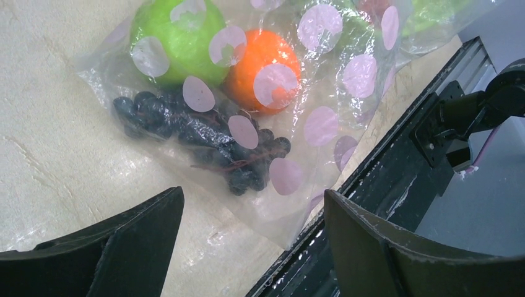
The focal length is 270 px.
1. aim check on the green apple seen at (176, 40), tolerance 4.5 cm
no
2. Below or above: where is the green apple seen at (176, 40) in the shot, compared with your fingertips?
above
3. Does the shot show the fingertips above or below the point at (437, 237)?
above
